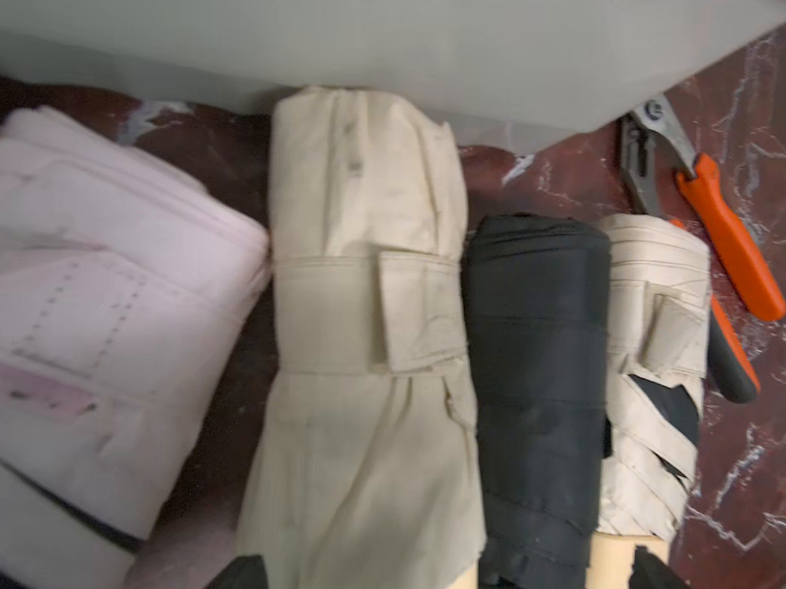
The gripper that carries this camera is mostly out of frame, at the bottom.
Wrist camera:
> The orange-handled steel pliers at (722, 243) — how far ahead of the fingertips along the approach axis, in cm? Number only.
20
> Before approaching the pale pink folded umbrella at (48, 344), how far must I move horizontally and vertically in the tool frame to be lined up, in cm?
9 left, 4 up
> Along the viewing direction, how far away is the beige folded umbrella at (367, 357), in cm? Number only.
12
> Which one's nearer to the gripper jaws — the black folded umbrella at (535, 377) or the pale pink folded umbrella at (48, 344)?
black folded umbrella
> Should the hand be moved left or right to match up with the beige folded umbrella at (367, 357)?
left
